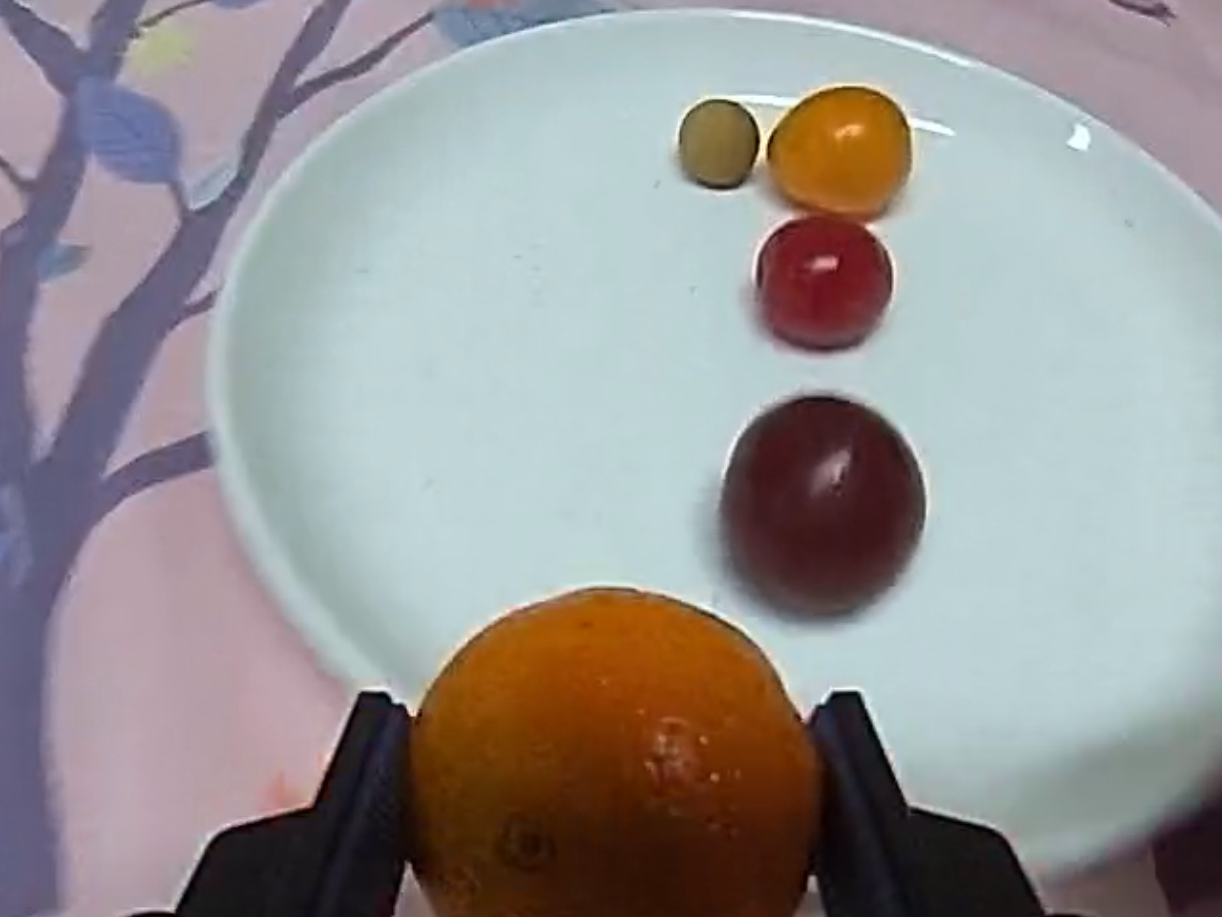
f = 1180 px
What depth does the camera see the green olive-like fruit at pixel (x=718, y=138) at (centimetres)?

31.0 cm

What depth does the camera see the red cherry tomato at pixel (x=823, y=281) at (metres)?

0.267 m

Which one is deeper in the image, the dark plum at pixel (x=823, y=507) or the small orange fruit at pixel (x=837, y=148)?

the small orange fruit

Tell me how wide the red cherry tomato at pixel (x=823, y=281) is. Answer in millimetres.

33 mm

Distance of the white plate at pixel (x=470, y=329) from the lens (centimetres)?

27.9 cm

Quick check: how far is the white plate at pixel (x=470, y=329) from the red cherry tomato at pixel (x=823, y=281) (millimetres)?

84 mm

